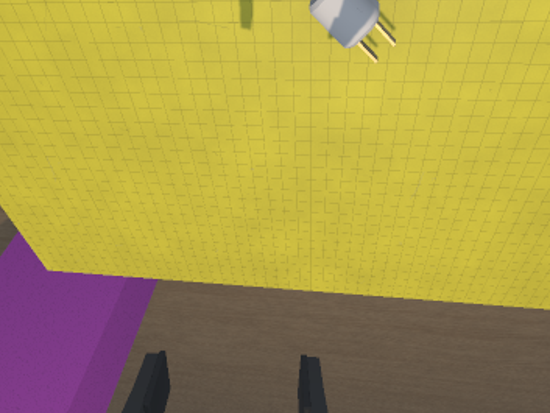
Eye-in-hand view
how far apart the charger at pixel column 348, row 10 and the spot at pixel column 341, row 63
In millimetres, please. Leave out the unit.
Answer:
49
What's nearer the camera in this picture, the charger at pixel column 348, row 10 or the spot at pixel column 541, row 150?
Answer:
charger at pixel column 348, row 10
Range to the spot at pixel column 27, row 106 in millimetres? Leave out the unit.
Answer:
342
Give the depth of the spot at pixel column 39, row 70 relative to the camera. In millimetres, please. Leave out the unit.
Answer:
320
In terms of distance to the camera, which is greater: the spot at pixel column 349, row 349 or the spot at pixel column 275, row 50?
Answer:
spot at pixel column 349, row 349
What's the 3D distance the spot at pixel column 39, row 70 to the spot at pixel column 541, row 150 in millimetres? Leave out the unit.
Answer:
343
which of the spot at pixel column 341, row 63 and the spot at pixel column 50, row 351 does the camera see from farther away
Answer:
spot at pixel column 50, row 351
